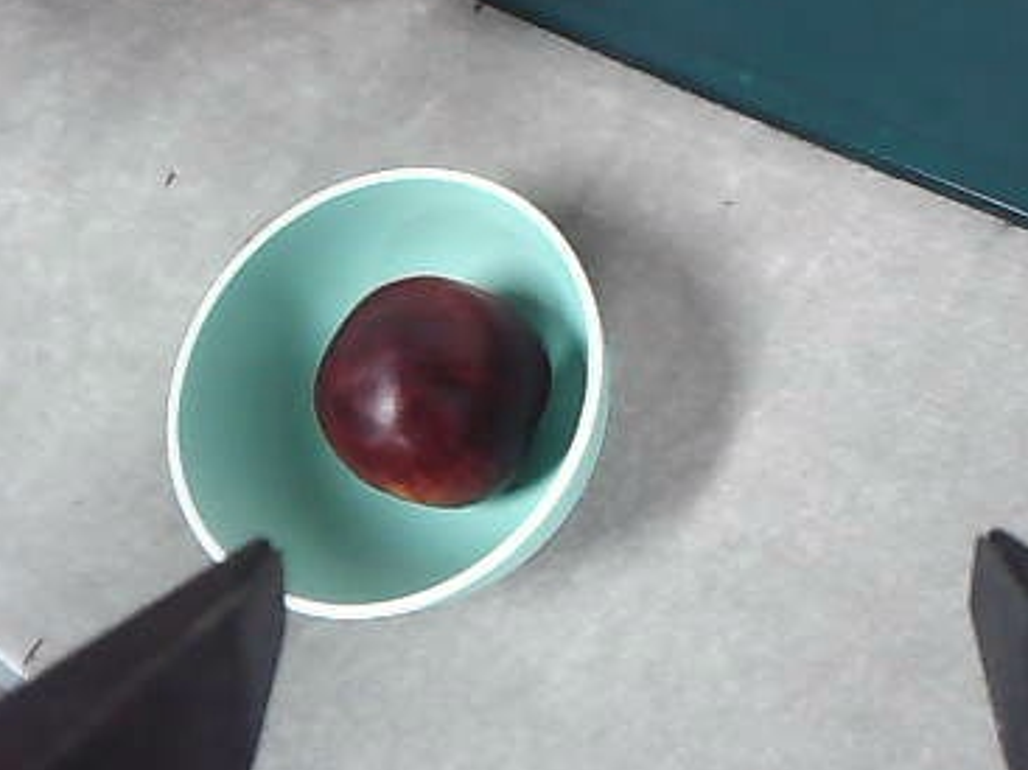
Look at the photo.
How wide does the dark maroon plum located at (432, 373) measure, in mm?
around 58 mm
